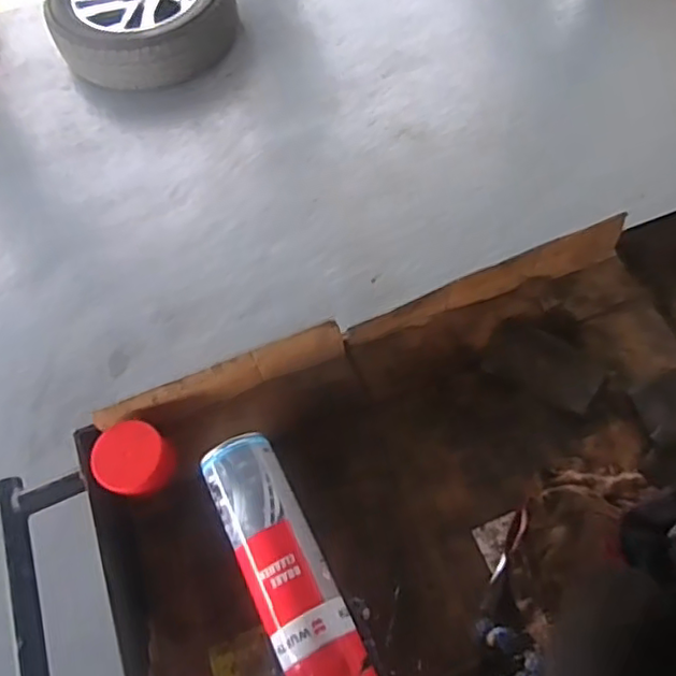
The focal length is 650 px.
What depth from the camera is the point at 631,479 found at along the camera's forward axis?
2.036 feet

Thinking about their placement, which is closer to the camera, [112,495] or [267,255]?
[112,495]

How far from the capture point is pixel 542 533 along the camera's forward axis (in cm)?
59.9

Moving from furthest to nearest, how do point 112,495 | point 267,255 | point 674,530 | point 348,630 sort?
point 267,255
point 112,495
point 348,630
point 674,530

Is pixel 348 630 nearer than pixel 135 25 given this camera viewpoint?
Yes

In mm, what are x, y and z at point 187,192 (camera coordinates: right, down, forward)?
(-458, -443, 1970)

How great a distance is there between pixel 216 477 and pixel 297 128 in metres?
1.741

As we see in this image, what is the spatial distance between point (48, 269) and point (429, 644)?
164.2 centimetres

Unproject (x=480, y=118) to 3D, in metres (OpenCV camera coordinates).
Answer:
(0.465, -0.714, 2.059)

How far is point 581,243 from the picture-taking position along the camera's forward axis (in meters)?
0.697

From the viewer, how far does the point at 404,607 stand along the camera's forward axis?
0.582m

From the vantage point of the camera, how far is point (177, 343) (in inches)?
65.94

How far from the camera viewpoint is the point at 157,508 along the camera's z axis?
0.640 metres

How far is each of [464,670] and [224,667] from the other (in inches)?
8.09

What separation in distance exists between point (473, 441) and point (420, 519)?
9.3 centimetres

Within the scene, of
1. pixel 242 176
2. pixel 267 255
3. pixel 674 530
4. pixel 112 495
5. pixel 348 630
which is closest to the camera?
pixel 674 530

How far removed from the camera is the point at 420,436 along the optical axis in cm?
64.8

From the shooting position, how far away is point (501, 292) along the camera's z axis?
69.9cm

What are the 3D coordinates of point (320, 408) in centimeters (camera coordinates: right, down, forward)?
(-1.7, 7.2, 67.1)

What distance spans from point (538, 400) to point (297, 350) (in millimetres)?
252

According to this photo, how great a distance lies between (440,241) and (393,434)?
4.263 ft

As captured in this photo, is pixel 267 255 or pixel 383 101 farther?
pixel 383 101

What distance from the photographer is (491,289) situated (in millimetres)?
689
